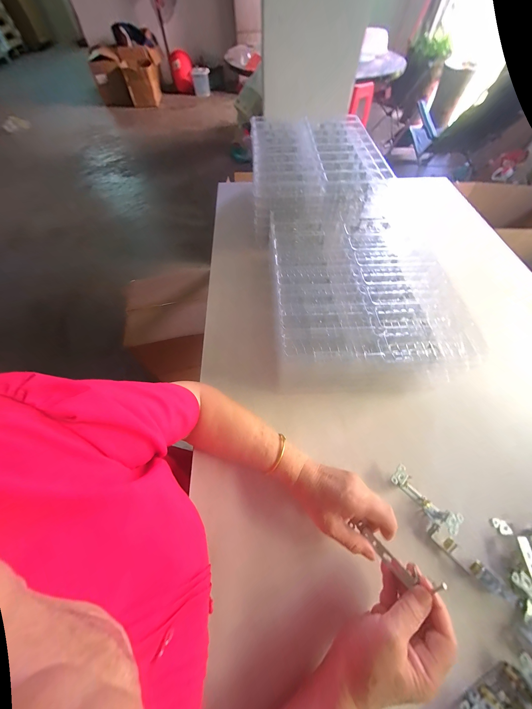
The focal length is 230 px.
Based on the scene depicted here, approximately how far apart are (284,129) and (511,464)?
3.419 ft

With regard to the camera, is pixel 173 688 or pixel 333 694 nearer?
pixel 173 688

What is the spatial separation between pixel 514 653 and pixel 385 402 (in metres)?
0.338

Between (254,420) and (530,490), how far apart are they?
0.493 m

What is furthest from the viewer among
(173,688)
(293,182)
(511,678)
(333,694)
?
(293,182)

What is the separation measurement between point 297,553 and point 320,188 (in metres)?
0.758

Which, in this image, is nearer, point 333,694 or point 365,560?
point 333,694

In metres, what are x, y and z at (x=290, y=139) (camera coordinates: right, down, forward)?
(0.075, -0.647, 0.685)

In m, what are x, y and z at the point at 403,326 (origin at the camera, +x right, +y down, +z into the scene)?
(0.255, -0.052, 0.422)

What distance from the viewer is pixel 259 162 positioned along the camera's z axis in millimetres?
610

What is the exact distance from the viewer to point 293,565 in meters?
0.334

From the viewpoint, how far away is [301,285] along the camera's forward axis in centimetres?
47.2

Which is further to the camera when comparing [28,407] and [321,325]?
[321,325]

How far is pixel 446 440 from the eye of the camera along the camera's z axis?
442mm

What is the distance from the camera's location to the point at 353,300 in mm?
447

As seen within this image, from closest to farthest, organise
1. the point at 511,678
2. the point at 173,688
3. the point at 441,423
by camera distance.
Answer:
the point at 173,688, the point at 511,678, the point at 441,423

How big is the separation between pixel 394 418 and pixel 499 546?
222 millimetres

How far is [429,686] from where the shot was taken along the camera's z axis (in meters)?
0.224

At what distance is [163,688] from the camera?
0.184 meters

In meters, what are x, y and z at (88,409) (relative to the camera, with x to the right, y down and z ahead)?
(-0.145, 0.045, 0.186)

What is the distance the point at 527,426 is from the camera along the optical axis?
0.456 metres

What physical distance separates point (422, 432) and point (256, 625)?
406mm

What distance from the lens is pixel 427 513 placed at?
367 mm
